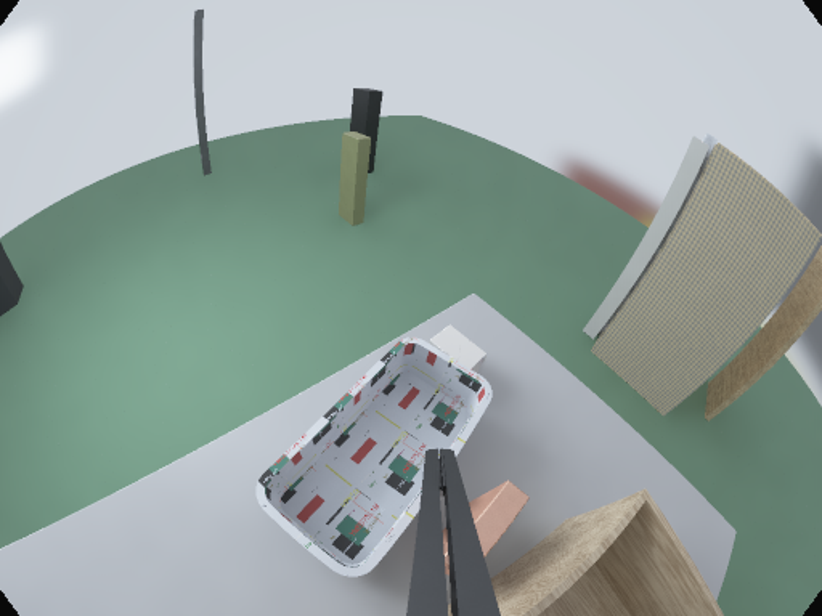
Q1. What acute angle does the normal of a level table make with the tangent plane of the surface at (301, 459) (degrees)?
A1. 1°

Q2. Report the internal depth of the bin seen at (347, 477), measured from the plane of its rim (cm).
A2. 4.4 cm

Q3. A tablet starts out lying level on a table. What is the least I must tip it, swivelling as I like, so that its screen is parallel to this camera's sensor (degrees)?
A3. 46°

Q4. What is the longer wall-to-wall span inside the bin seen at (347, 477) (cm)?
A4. 16.7 cm

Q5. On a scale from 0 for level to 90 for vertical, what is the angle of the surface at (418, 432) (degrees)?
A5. 0°

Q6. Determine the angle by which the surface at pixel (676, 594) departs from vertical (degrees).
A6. 0°

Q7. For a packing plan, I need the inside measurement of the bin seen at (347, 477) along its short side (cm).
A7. 7.7 cm

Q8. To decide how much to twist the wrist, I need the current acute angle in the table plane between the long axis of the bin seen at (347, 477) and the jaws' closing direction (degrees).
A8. 56°

